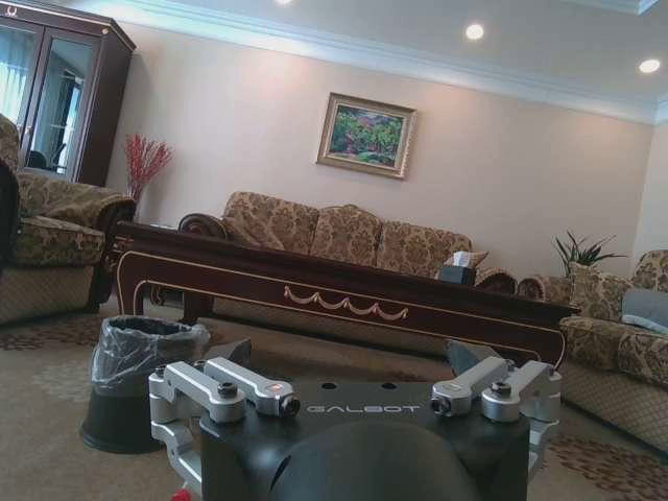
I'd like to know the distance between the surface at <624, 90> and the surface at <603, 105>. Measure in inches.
7.5 in
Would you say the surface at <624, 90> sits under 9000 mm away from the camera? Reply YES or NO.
YES
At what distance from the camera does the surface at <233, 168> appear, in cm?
359.1 cm
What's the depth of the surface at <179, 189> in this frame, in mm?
3572 mm
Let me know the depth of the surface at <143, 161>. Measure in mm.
3419 mm
